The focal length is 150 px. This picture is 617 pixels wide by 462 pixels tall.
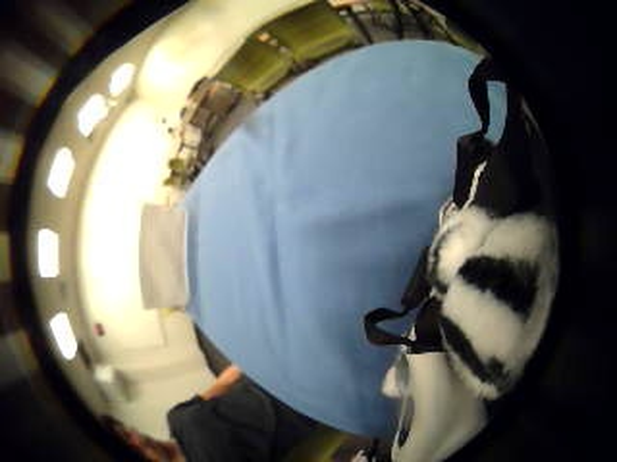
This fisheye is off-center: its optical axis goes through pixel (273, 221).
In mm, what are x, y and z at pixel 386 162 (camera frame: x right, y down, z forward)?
(89, -46, 95)

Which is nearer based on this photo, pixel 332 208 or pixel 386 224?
pixel 386 224

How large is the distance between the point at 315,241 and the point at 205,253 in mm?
263

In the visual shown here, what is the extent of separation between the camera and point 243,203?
0.223 metres

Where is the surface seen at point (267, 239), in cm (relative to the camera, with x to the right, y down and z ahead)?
(-0.9, 2.3, 18.1)

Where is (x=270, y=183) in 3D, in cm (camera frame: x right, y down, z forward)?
(-0.4, -4.7, 18.6)

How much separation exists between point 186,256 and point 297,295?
41.5 centimetres

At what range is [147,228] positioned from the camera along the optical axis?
0.368m

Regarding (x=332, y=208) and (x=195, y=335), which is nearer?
(x=332, y=208)

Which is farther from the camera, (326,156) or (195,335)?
(195,335)

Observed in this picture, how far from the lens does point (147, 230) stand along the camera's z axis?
36.7 cm

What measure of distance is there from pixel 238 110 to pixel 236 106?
0.763 feet

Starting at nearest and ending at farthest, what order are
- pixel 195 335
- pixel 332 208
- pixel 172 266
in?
pixel 332 208
pixel 172 266
pixel 195 335

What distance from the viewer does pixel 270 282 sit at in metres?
0.168

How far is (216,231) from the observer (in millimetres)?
279

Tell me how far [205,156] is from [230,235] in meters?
3.028

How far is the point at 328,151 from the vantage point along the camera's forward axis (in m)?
0.133

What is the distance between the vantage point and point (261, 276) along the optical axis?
18.0 centimetres

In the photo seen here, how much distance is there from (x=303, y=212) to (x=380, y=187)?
7.4 cm

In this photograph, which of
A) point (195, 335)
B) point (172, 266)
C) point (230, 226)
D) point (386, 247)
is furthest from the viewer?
point (195, 335)

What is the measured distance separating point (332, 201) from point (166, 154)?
3702 millimetres

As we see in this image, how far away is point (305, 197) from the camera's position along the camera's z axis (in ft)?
0.485

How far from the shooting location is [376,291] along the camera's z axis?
3.60 inches
